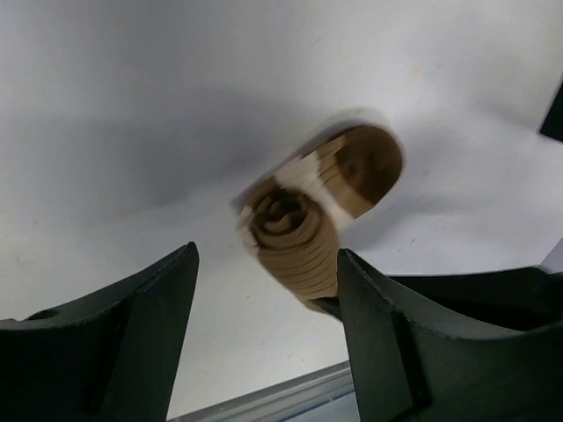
| measured depth of point (x=376, y=258) | 311 millimetres. |
| distance from camera to point (x=244, y=334) | 273 millimetres. |
| point (x=449, y=112) camera depth | 246 millimetres. |
| closest to lens, point (x=104, y=61) or point (x=314, y=402) | Point (x=104, y=61). |
| point (x=100, y=55) depth value | 125 millimetres. |
| point (x=515, y=291) depth value | 153 millimetres. |
| 3D distance between point (x=314, y=402) and point (x=244, y=334) | 222 millimetres. |
